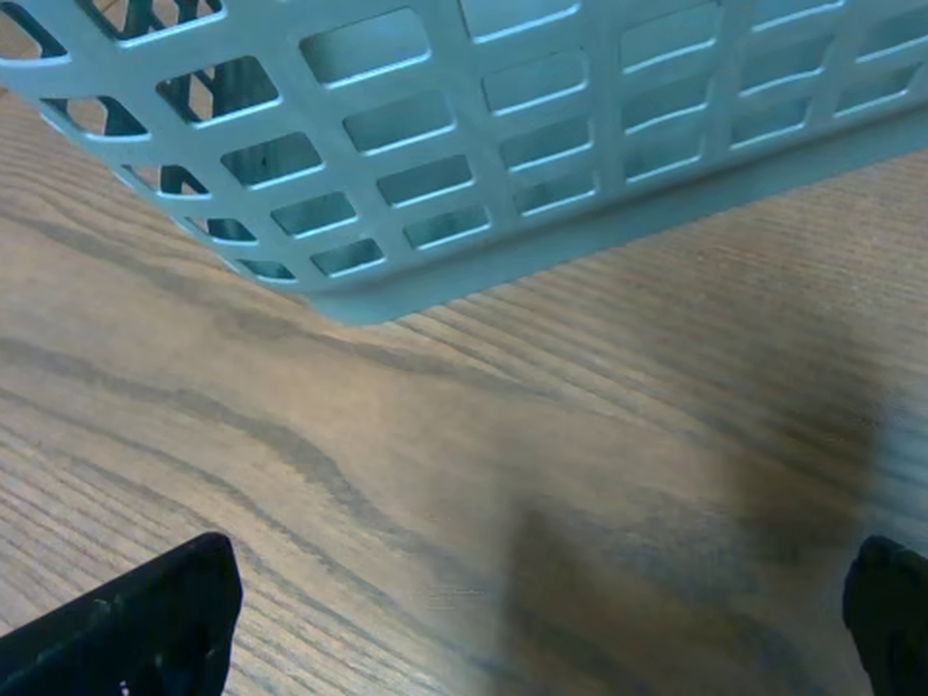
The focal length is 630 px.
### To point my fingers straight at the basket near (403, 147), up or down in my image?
up

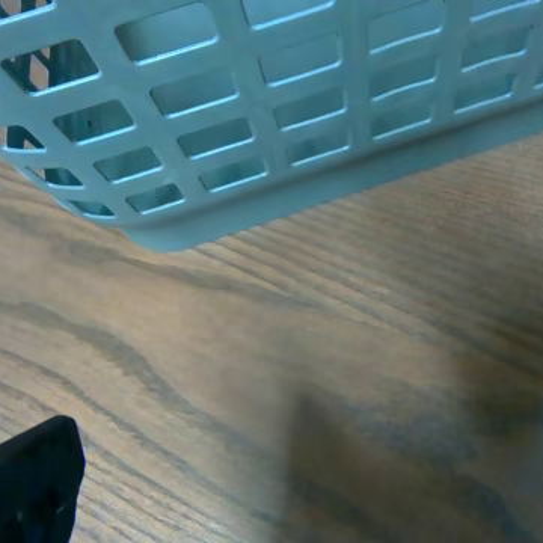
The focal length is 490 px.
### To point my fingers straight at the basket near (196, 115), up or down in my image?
up

